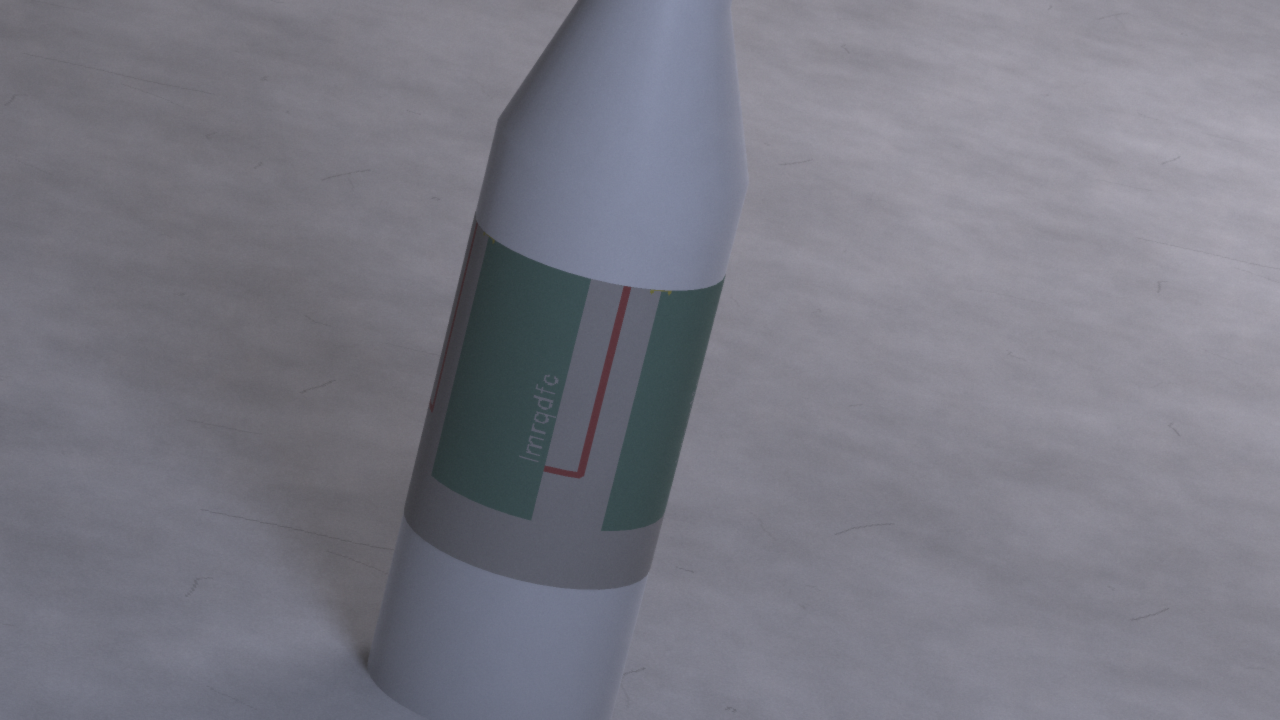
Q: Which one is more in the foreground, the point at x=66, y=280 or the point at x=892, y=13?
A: The point at x=66, y=280, by the look of it.
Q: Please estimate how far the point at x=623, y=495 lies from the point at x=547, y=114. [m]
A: ~0.09 m
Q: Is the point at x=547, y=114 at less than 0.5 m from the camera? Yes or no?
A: No.
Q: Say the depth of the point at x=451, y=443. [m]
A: About 1.23 m.
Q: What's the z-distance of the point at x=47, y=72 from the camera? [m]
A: Its depth is about 1.68 m.
